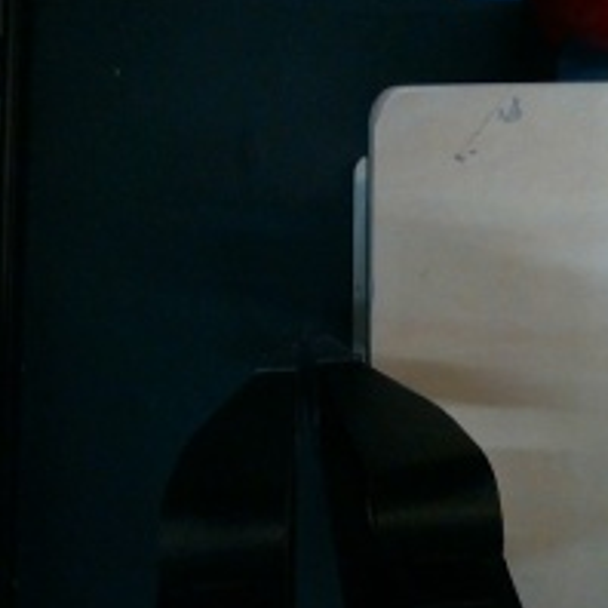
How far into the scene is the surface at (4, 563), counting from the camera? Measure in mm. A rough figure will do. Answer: 249 mm
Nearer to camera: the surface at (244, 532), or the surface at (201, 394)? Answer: the surface at (244, 532)
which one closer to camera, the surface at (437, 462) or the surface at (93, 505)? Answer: the surface at (437, 462)
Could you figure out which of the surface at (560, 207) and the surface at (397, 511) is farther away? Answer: the surface at (560, 207)
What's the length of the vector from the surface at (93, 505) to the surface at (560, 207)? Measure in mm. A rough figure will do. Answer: 239 mm
